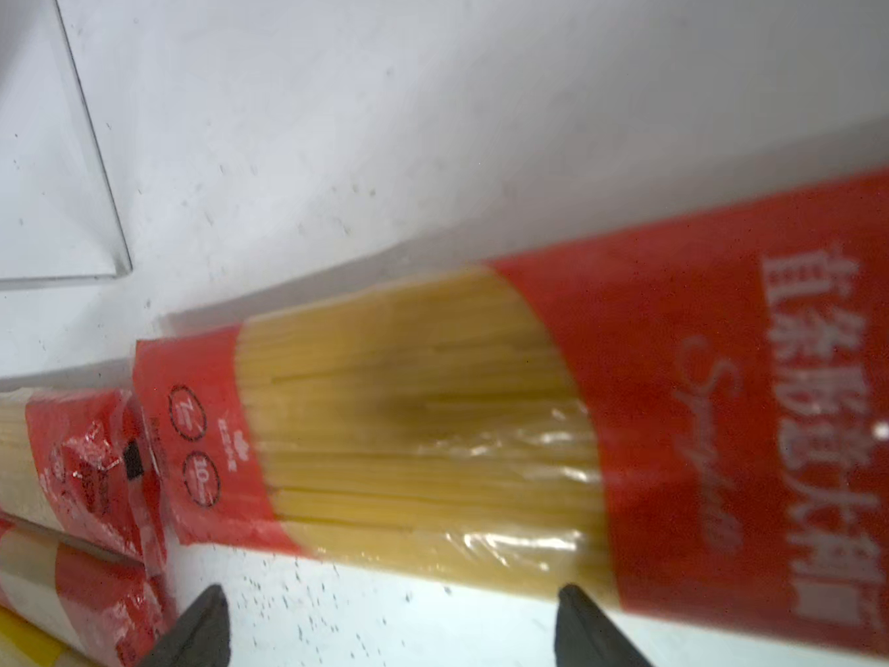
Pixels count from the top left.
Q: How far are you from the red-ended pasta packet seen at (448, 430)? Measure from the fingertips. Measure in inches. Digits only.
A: 1.6
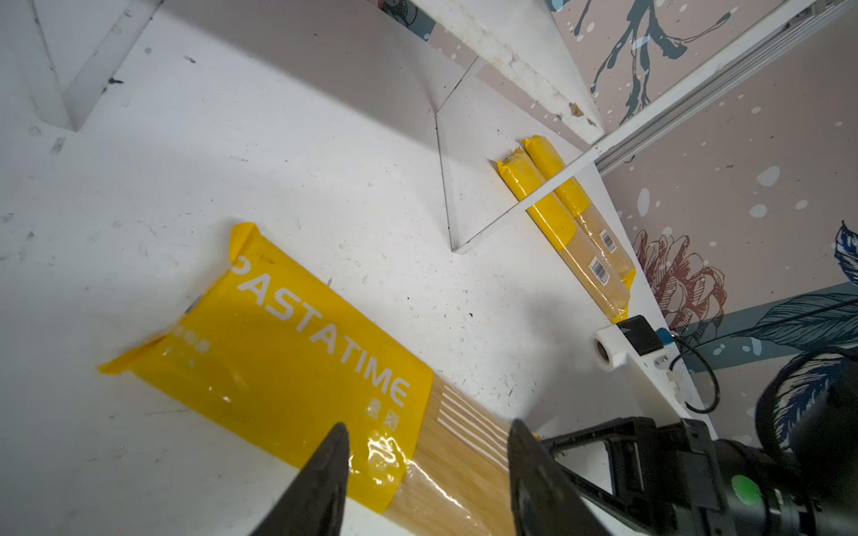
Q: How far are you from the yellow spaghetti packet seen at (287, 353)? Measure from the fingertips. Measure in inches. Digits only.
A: 4.1
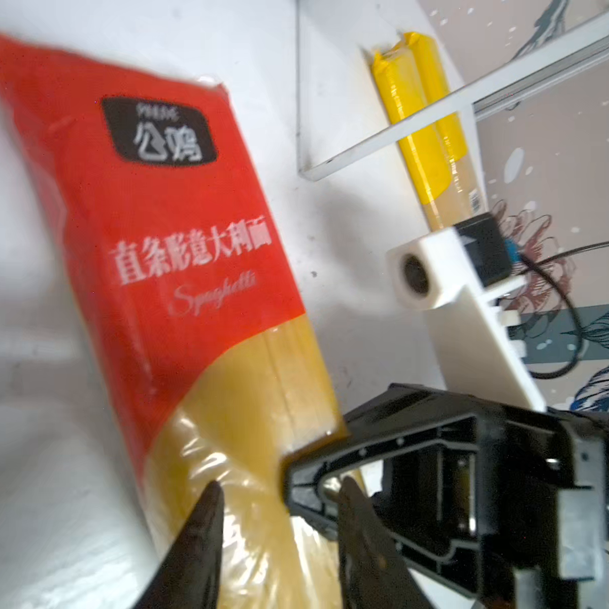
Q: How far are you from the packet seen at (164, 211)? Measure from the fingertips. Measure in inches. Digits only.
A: 3.6
